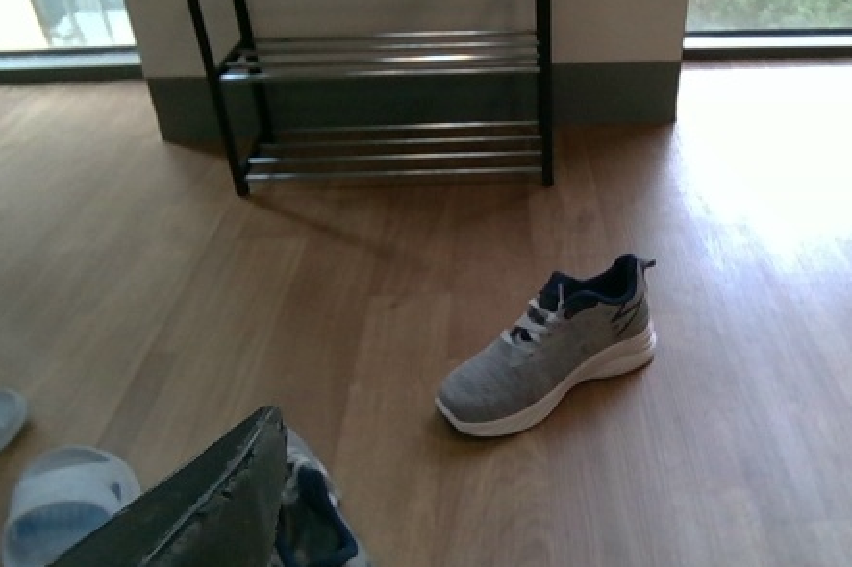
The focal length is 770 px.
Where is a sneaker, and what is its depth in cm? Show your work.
Pixel: (587, 329)
Edges: (439, 407), (645, 293)
Size in the image = √((645 − 439)² + (407 − 293)²) = 235 px
Physical size ≈ 24.4 cm
Distance from the camera = focal length × physical size ÷ size in the image = 770 × 24.4 ÷ 235 = 79.9 cm
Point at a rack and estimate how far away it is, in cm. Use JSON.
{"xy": [254, 60], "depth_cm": 126.0}
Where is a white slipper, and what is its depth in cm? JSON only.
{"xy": [39, 517], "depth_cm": 64.5}
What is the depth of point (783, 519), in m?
0.688
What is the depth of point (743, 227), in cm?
110.9
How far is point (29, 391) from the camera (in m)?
0.825
